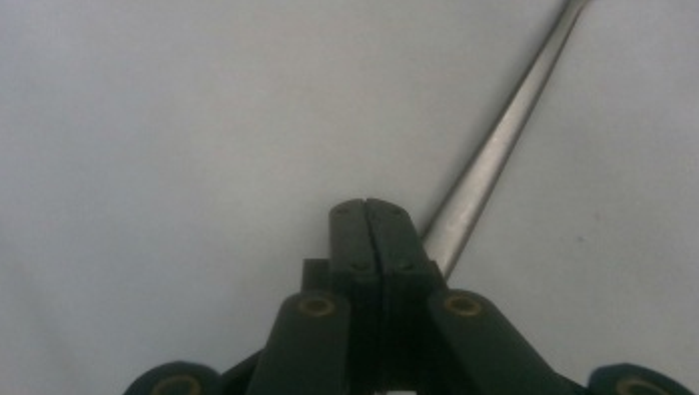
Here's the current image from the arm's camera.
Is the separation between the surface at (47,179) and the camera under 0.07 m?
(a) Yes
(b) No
(b)
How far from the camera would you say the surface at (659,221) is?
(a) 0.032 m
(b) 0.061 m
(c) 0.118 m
(c)
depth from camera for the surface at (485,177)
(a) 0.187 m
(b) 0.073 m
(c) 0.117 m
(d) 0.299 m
(c)
